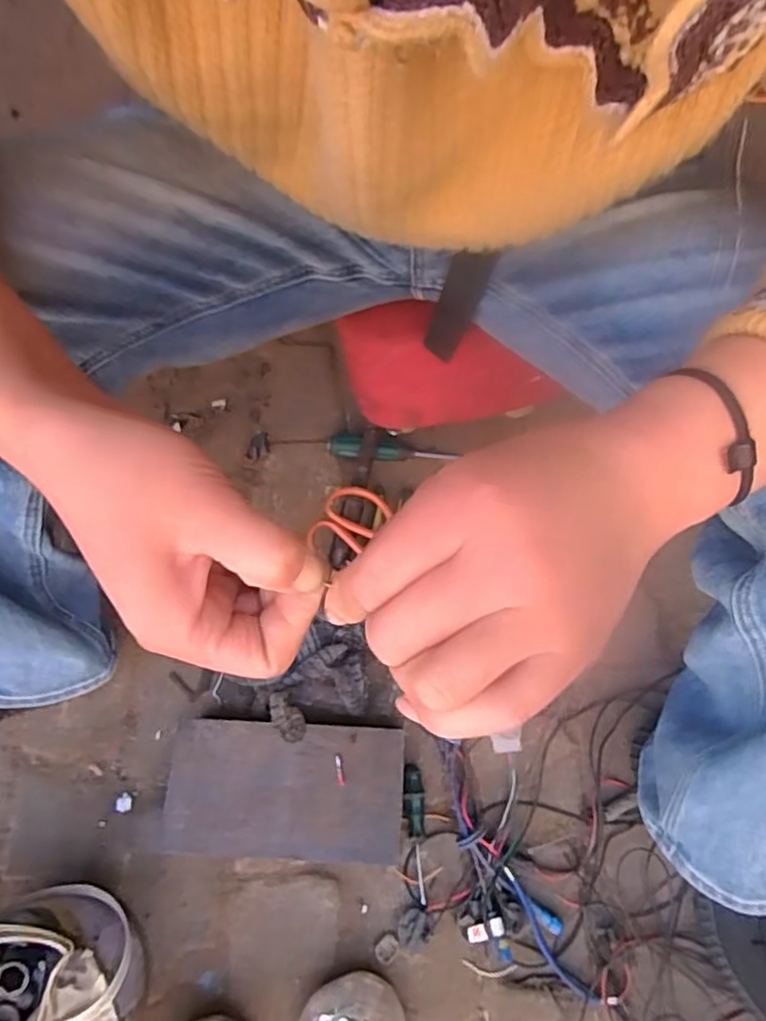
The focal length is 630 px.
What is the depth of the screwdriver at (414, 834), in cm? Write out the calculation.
Opposite edges: (414, 764), (418, 903)
True size across the view ≈ 13.7 cm
Apparent size = √((418 - 414)² + (903 - 764)²) = 139 px
Depth = focal length · true size / apparent size = 630 · 13.7 / 139 = 62.1 cm
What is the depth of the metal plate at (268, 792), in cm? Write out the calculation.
Opposite edges: (166, 786), (401, 797)
True size across the view ≈ 22.2 cm
Apparent size = √((401 - 166)² + (797 - 786)²) = 235 px
Depth = focal length · true size / apparent size = 630 · 22.2 / 235 = 59.5 cm
